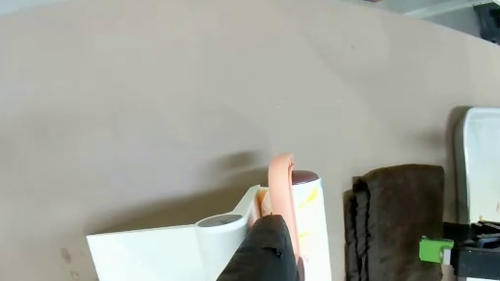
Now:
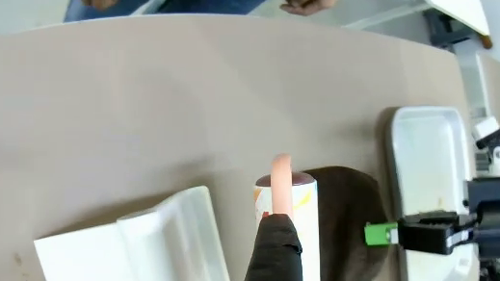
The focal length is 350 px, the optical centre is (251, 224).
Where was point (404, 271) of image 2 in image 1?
[461, 278]
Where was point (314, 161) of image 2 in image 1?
[388, 159]
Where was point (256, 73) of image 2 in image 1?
[334, 61]
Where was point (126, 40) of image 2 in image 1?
[197, 15]
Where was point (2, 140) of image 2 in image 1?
[52, 121]
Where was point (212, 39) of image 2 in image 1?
[289, 21]
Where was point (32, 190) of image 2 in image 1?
[86, 178]
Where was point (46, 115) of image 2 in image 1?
[104, 95]
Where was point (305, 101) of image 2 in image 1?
[382, 94]
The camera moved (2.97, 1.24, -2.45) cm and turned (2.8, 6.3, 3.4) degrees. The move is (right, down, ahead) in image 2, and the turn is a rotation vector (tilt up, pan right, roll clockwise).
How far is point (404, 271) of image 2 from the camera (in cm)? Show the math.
In image 1: (461, 278)
Lens distortion: too large to triangulate
Depth by eye ~ 49.6 cm
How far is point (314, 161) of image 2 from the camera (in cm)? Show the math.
In image 1: (388, 159)
Lens distortion: too large to triangulate
Depth by eye ~ 38.5 cm
